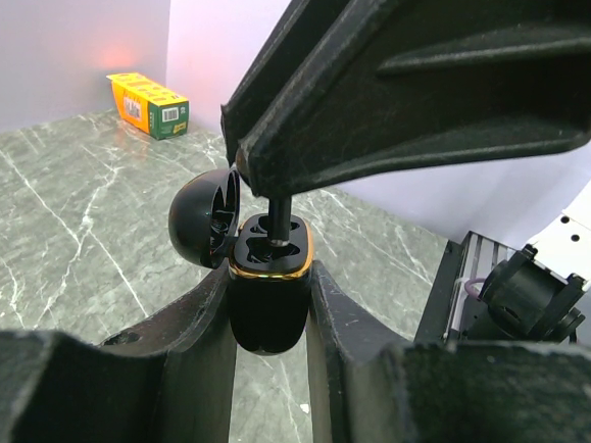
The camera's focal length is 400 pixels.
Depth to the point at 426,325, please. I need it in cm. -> 51.2 centimetres
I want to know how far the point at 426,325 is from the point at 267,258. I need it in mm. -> 452 millimetres
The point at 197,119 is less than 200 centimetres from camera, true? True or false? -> true
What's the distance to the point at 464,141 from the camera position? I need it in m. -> 0.093 metres
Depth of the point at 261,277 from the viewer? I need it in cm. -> 10.8 centimetres
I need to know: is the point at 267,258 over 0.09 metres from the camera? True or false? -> true
